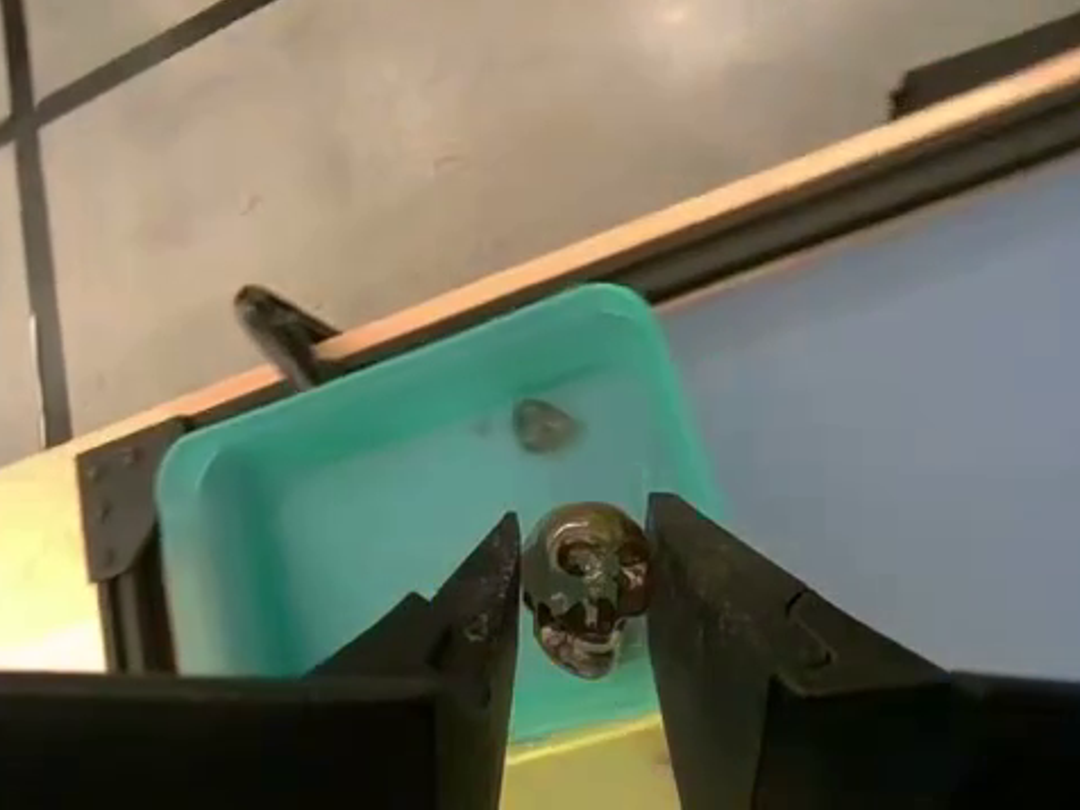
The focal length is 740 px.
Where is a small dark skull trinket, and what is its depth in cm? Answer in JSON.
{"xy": [581, 593], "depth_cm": 9.8}
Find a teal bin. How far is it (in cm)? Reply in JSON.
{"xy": [411, 484], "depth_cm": 30.0}
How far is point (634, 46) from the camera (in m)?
1.185
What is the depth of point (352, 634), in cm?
29.6
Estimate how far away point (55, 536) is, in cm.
35.2
